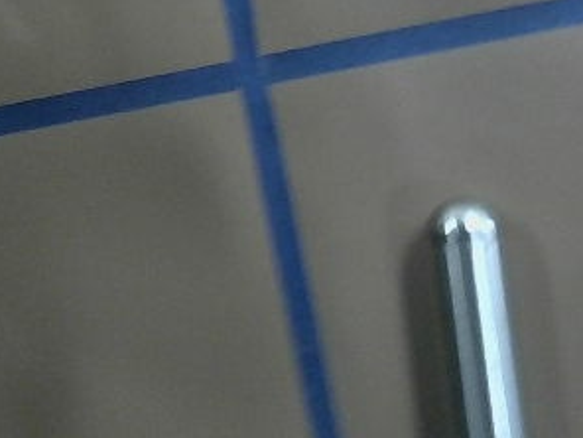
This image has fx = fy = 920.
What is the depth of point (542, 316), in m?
0.292
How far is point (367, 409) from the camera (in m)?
0.297
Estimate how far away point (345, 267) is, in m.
0.296
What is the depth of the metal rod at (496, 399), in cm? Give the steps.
Actual size ≈ 1.6 cm
Opposite edges: (465, 404), (518, 396)
Apparent size = √((518 − 465)² + (404 − 396)²) = 54 px
Distance = focal length × actual size / apparent size = 920 × 1.6 / 54 = 27.3 cm
